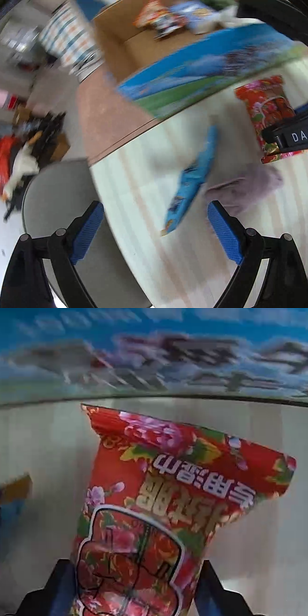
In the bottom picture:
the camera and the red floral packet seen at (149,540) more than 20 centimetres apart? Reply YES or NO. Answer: NO
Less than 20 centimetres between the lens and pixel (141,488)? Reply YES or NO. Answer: YES
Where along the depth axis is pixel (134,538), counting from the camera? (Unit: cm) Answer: Estimated at 9.9 centimetres.
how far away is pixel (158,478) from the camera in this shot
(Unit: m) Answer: About 0.101 metres from the camera.
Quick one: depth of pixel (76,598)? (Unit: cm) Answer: About 10.4 centimetres from the camera.
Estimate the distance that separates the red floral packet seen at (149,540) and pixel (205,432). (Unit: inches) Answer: The distance is about 1.7 inches.
